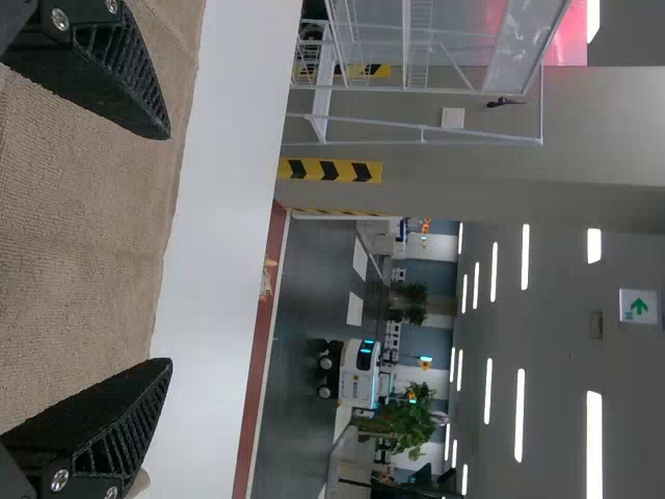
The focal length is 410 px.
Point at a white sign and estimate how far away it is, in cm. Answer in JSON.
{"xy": [638, 304], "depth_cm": 274.0}
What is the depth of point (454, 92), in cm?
183.9
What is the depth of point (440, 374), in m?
11.043
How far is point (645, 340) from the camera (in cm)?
292.7
